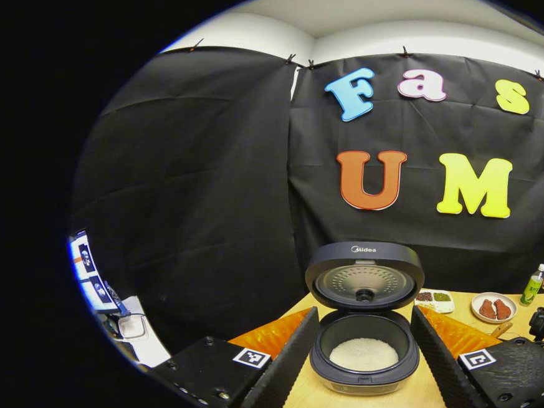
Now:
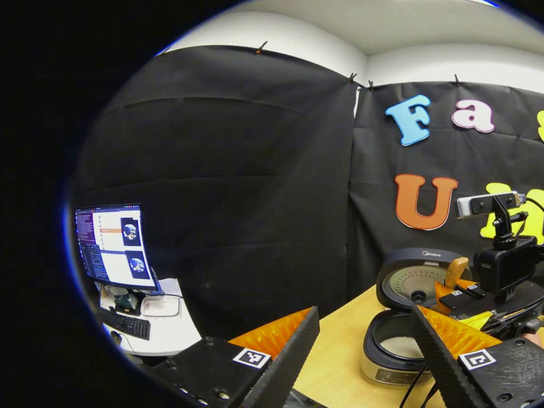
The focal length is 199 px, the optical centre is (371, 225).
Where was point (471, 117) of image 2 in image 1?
[420, 86]
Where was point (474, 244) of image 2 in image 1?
[431, 221]
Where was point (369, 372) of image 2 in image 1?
[326, 383]
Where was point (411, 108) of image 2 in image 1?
[353, 82]
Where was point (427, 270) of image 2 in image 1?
[364, 267]
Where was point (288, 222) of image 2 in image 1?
[226, 219]
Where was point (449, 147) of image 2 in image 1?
[396, 118]
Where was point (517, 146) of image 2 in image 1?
[473, 115]
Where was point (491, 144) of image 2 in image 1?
[443, 113]
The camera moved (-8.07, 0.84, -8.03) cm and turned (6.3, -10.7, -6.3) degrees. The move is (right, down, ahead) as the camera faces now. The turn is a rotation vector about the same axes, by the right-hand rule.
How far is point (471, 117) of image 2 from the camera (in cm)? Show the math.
Match in image 1: (420, 86)
Lens distortion: too large to triangulate
Depth: about 77.1 cm
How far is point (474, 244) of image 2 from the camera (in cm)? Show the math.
Match in image 1: (431, 221)
Lens distortion: too large to triangulate
Depth: about 83.6 cm
